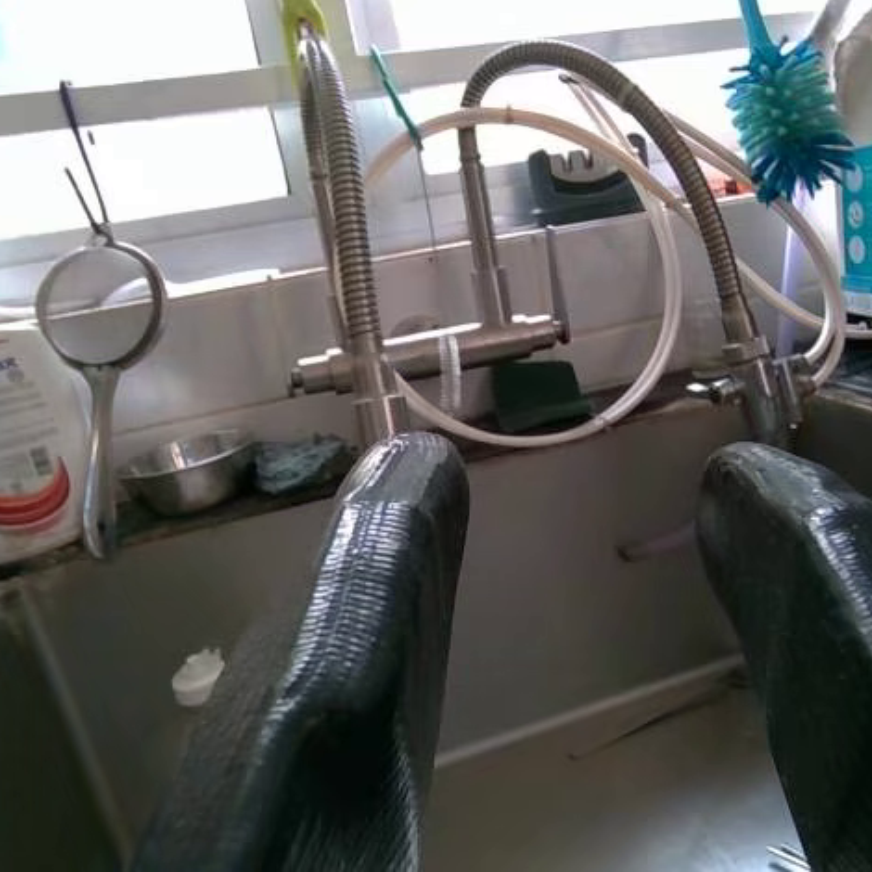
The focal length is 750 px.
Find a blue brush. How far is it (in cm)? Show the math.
Pixel: (795, 143)
Endpoints: (727, 103), (824, 71)
Size in pixels = sqrt((824 - 727)^2 + (103 - 71)^2) = 102 px
Real size ≈ 5.5 cm
Depth = focal length * real size / size in pixels = 750 * 5.5 / 102 = 40.4 cm
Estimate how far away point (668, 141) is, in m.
0.406
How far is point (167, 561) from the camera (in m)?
0.465
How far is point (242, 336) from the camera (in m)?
0.512
